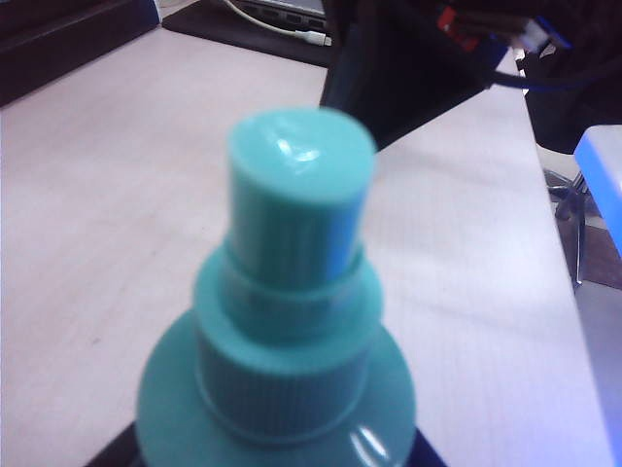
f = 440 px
> How far are you from the sprayer located at (296,224)? Measure from the fingertips.
55mm.
